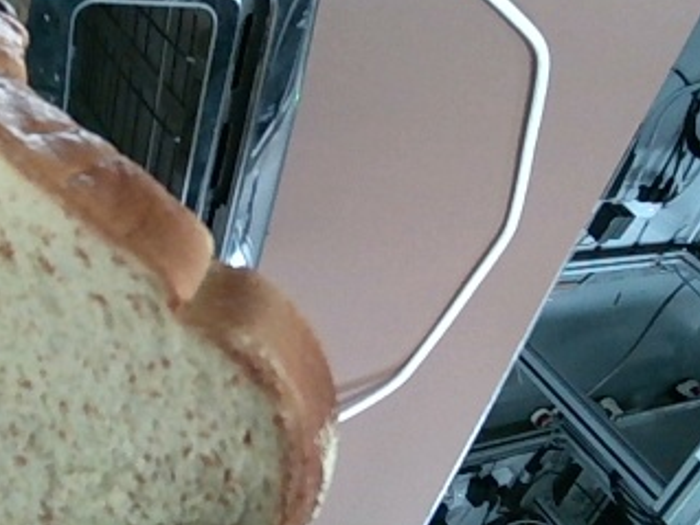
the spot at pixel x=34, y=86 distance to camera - 19.8 cm
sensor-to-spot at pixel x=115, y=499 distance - 14.1 cm
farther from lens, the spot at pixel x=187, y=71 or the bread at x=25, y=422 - The spot at pixel x=187, y=71
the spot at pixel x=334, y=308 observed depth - 58.9 cm
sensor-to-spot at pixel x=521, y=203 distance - 61.8 cm
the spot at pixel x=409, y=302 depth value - 62.7 cm
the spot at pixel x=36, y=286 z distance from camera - 13.8 cm
